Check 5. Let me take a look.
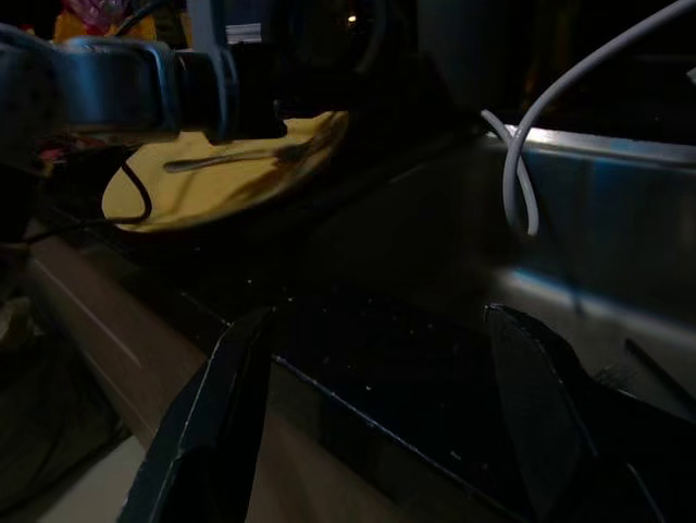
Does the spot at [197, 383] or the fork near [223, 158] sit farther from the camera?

The fork near [223, 158]

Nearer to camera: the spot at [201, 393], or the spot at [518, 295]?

The spot at [201, 393]

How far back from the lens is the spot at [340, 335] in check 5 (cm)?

20.5 cm

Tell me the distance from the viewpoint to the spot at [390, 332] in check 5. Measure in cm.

20.3 cm

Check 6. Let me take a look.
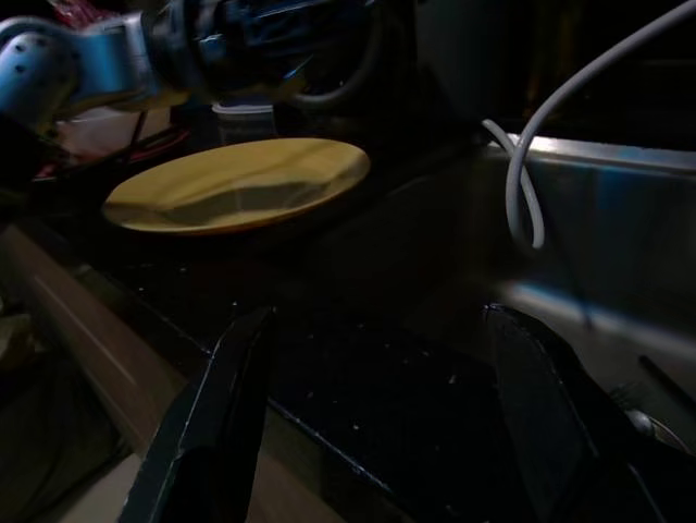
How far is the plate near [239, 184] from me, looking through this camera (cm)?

41.4 cm

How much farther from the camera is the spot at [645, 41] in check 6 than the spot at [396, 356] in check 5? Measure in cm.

16.5 cm

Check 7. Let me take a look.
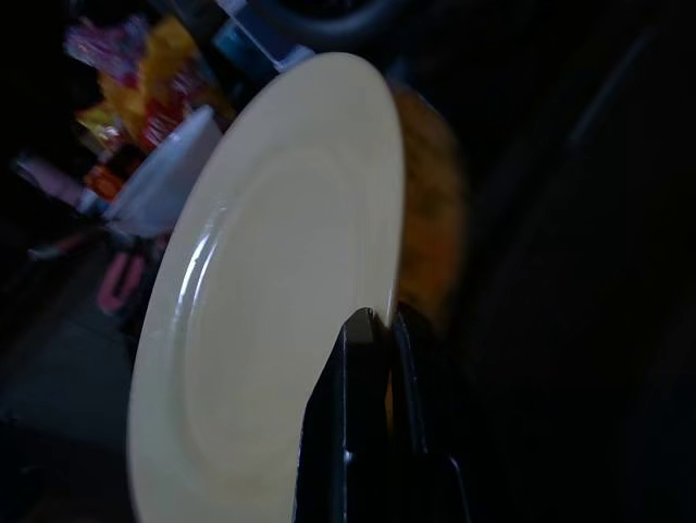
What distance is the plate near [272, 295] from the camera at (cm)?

18.4 cm

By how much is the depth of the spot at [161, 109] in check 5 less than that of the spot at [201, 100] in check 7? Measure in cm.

33.5 cm

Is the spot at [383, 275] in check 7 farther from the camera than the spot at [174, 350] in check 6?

Nope

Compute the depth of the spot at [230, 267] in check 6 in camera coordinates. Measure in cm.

26.6 cm

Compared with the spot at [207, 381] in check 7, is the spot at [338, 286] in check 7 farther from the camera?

Nope

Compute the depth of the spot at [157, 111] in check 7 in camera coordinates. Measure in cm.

57.5 cm

